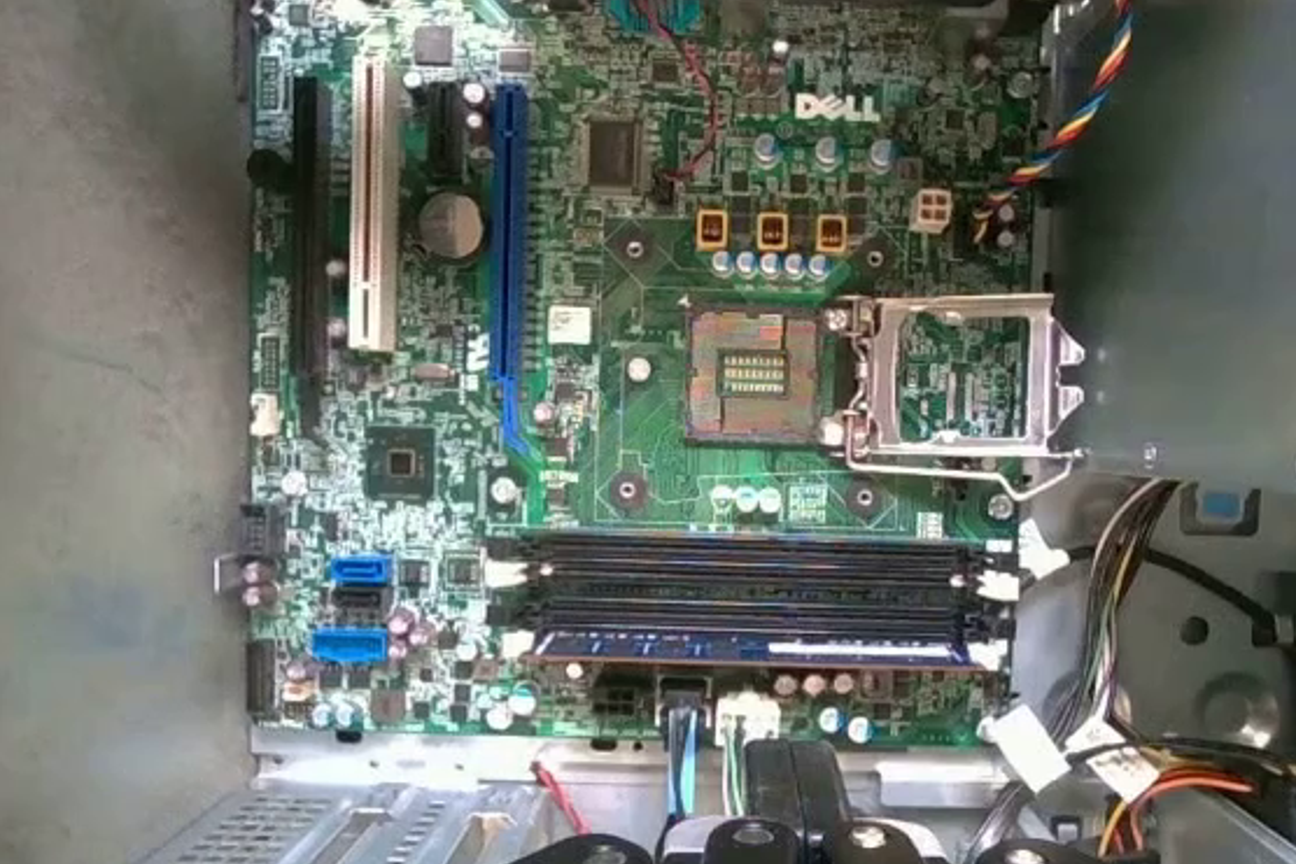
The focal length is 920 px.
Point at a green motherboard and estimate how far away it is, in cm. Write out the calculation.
Position in the image: (590, 376)
Edge pixels: (625, 737), (648, 29)
Apparent size = sqrt((648 - 625)**2 + (737 - 29)**2) = 708 px
Actual size ~ 22.4 cm
Distance from the camera = focal length * actual size / apparent size = 920 * 22.4 / 708 = 29.1 cm
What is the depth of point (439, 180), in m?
0.286
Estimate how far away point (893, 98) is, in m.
0.286
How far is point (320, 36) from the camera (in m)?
0.283
